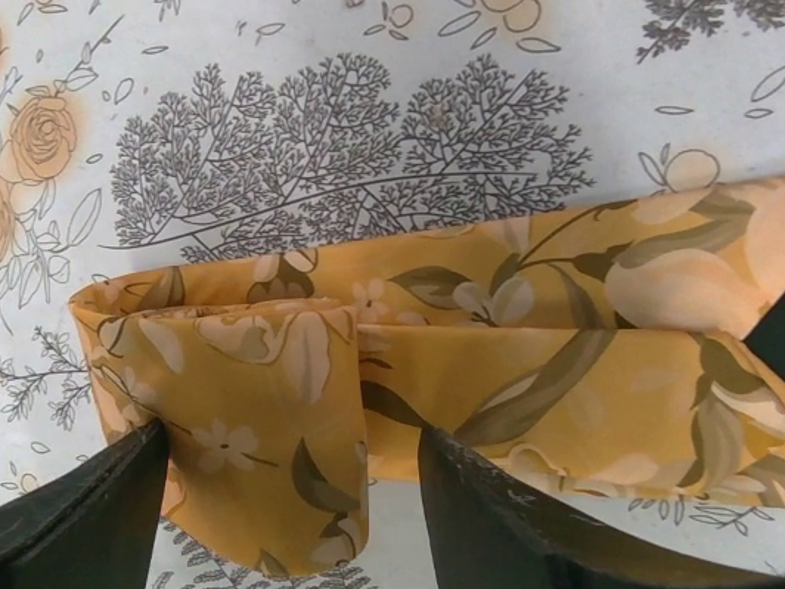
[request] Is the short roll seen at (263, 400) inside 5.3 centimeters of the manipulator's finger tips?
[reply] Yep
